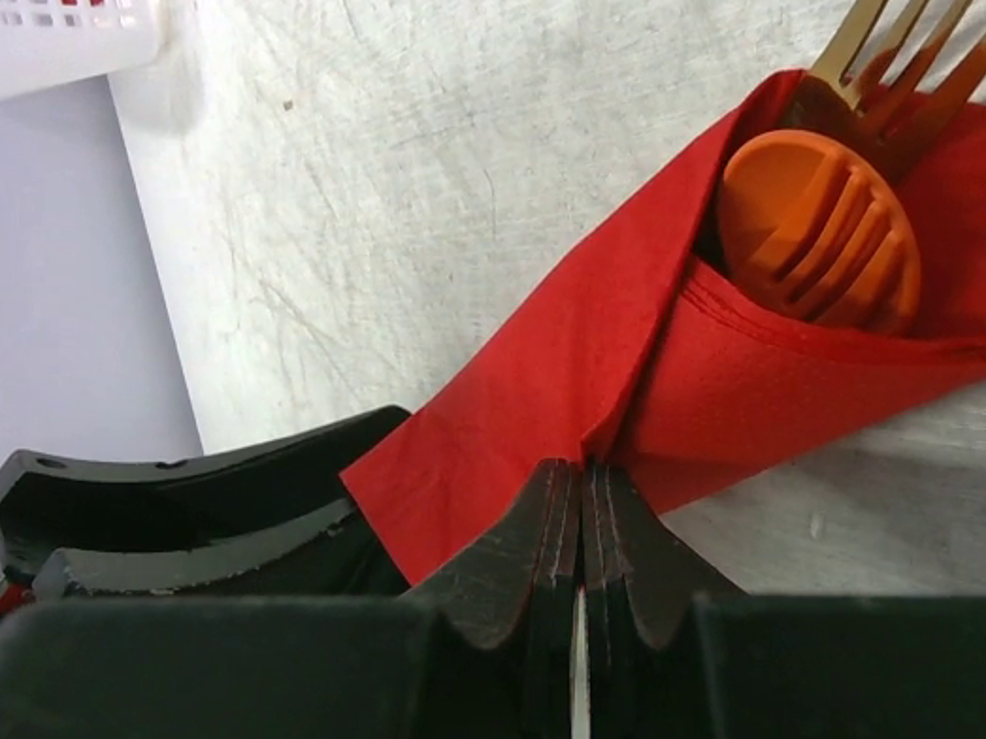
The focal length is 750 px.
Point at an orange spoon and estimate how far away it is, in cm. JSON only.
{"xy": [821, 249], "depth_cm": 11.0}
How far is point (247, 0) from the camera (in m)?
0.33
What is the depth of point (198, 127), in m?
0.43
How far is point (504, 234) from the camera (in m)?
0.21
